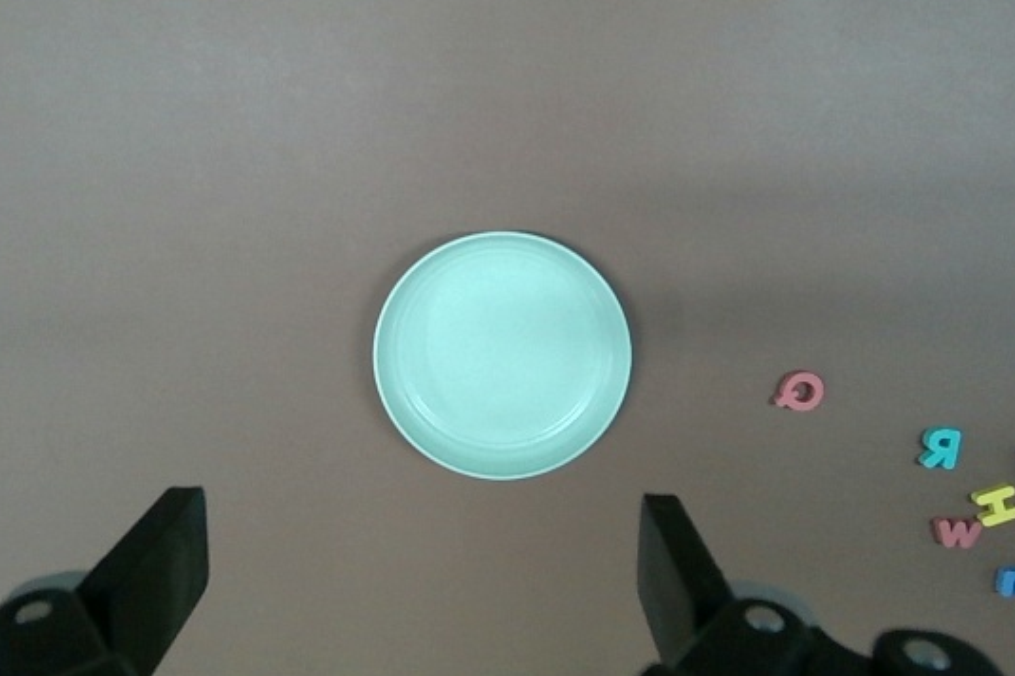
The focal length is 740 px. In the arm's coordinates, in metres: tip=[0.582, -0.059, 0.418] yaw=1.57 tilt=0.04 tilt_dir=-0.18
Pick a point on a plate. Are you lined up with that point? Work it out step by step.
Plate: at (499, 348)
Spot straight below the gripper: (461, 265)
Gap right in the picture ≈ 0.028 m
Gap up in the picture ≈ -0.068 m
Picture right, in the arm's axes = (cos(yaw), sin(yaw)) = (cos(1.57), sin(1.57)) = (0.001, 1.000)
Picture up, in the arm's axes = (-sin(yaw), cos(yaw)) = (-1.000, 0.001)
Move = gap right * picture right + gap up * picture up = 0.028 * (0.001, 1.000) + (-0.068) * (-1.000, 0.001) = (0.068, 0.028) m
Goal = tip + move = (0.582, -0.059) + (0.068, 0.028) = (0.650, -0.031) m
Length of the move = sqrt(0.068^2 + 0.028^2) = 0.074 m
Lined up (within 0.02 m)? 0.074 >= 0.02, so no
